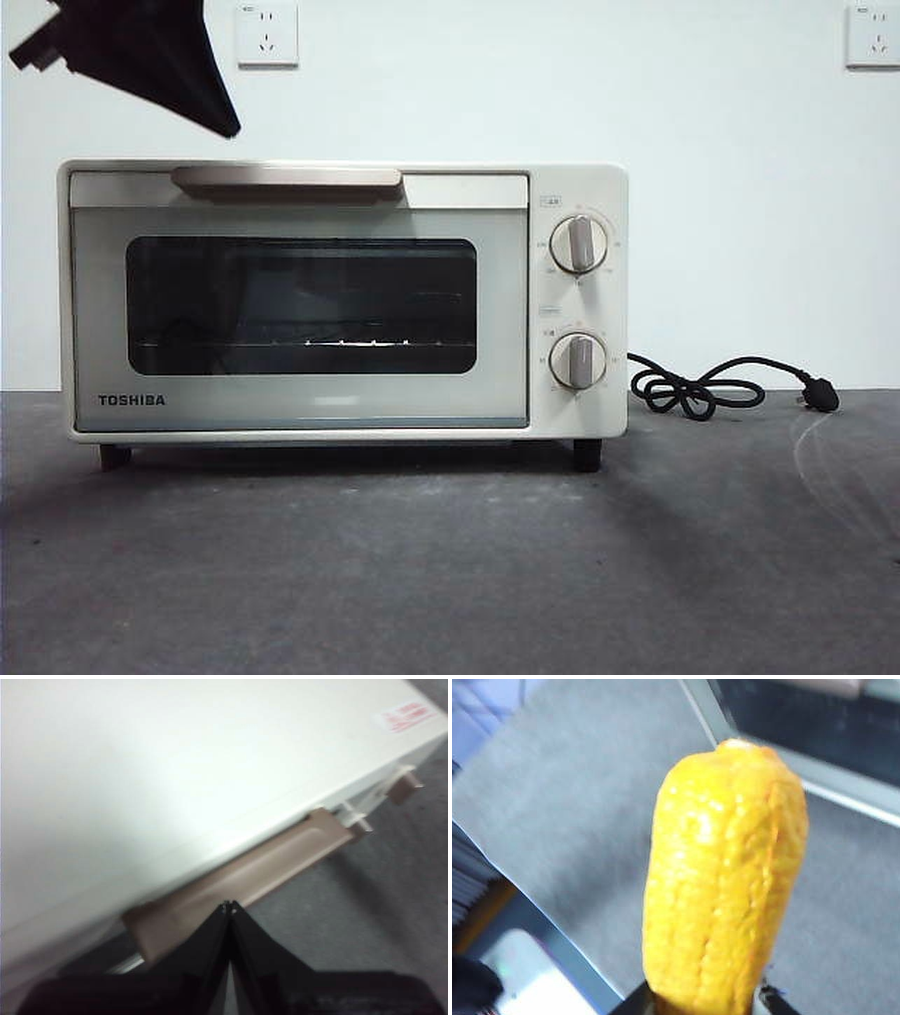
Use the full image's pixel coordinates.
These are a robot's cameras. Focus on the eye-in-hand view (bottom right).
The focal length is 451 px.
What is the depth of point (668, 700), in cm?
61.7
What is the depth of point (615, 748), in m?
0.619
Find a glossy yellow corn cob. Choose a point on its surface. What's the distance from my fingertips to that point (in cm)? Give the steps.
Where the fingertips would meet: at (704, 992), depth ≈ 13.4 cm
Glossy yellow corn cob: at (723, 887), depth ≈ 10.5 cm
Ahead = object depth − fingertip depth = 10.5 − 13.4 = -2.9 cm
Right of the fingertips ≈ 0.4 cm
Down from the fingertips ≈ -3.0 cm
Total distance = √(ahead² + right² + down²) = √((-2.9)² + 0.4² + (-3.0)²) = 4.2 cm
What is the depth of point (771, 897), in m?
0.108
